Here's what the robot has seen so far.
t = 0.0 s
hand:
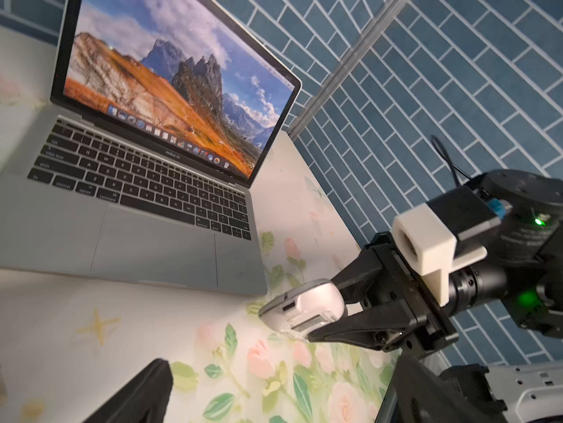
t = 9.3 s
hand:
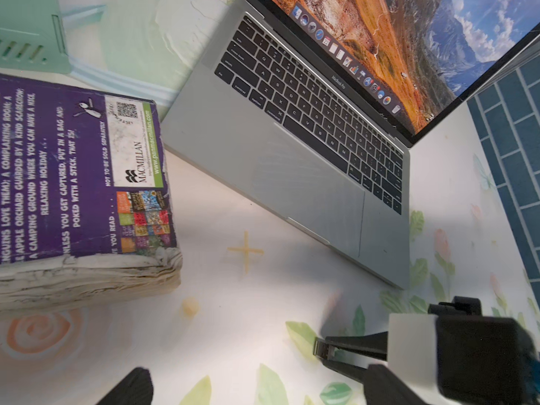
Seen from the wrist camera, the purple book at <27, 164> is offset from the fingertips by 4.8 in left.
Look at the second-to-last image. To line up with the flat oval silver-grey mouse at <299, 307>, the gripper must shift right.
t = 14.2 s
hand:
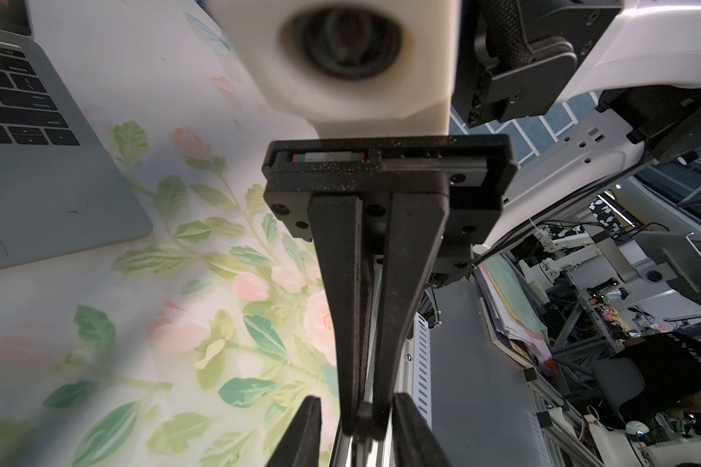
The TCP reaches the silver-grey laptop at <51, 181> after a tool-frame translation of 9.2 in left, 1.6 in up and 5.5 in forward.
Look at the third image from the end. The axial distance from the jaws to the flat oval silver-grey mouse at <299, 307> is 2.7 in.
